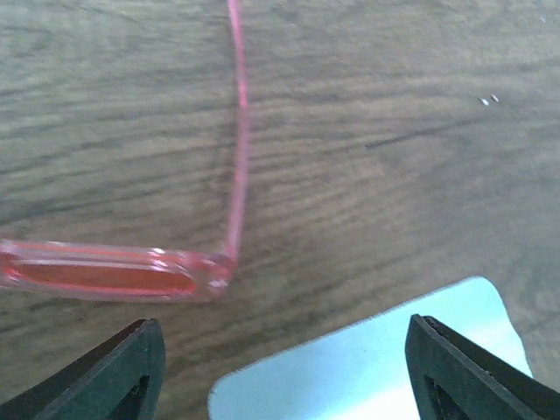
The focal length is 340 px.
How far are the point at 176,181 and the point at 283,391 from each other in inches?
3.50

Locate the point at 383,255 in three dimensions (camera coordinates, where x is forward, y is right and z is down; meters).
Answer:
(0.149, 0.043, 0.019)

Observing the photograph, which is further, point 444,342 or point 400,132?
point 400,132

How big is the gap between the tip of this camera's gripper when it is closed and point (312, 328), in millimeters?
41

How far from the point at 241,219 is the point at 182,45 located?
0.271 ft

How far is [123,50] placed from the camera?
14.3cm

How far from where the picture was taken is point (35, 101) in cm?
12.9

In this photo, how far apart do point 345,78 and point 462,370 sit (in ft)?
0.46

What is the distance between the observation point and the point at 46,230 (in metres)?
0.12

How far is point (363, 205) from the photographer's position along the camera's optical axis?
15.2cm

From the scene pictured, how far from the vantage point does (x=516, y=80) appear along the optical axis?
19.8 cm

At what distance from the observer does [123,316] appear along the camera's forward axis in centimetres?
11.8

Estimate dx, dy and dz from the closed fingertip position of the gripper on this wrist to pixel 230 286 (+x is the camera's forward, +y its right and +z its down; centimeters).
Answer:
(3.5, -2.1, -0.7)

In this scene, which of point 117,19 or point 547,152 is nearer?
point 117,19

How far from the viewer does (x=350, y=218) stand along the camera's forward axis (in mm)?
149

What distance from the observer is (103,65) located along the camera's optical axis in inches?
5.48

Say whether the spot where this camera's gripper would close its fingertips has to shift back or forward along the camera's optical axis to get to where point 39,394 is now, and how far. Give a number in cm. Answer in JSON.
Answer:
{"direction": "back", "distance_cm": 3.9}

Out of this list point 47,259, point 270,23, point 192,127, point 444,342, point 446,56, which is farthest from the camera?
point 446,56

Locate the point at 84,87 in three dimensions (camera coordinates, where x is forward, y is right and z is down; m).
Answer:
(0.135, -0.079, -0.050)

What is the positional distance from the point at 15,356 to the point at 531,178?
9.41 inches

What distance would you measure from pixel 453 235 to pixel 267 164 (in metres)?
0.09

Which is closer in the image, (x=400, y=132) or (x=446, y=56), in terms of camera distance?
(x=400, y=132)

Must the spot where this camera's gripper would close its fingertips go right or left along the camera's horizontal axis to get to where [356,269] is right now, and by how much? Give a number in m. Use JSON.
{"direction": "right", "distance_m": 0.030}

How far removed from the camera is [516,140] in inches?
7.31

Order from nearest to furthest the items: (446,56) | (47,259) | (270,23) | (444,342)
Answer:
(444,342)
(47,259)
(270,23)
(446,56)

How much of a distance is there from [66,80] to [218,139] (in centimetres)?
6.3

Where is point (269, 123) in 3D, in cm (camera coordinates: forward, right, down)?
(15.1, -0.6, -3.9)
